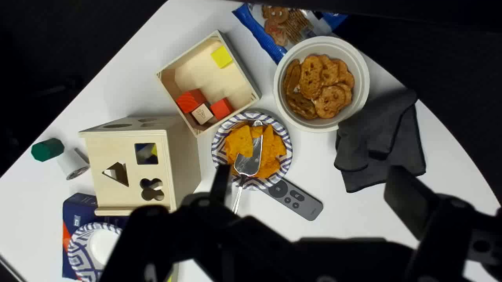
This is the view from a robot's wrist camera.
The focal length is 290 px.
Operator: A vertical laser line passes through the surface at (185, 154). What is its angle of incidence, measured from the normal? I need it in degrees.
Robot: 90
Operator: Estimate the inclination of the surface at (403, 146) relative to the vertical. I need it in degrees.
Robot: 85
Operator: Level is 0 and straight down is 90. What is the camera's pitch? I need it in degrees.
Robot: 74
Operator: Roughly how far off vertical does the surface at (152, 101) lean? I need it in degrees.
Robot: 90
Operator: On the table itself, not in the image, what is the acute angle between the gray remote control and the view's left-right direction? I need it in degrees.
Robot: 32
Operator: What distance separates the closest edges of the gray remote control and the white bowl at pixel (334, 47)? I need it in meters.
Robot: 0.122
